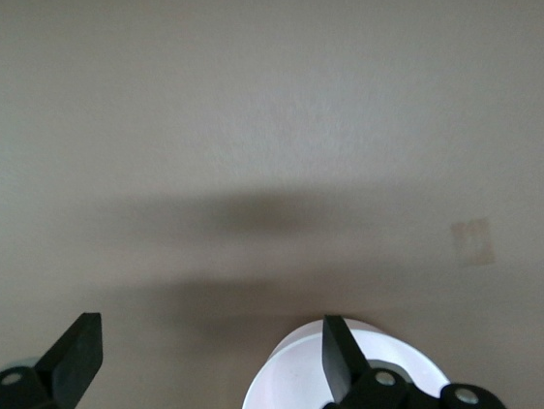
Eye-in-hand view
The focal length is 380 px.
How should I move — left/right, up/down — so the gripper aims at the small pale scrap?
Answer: right: 0.160 meters / up: 0.021 meters
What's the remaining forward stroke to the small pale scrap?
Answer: 0.075 meters
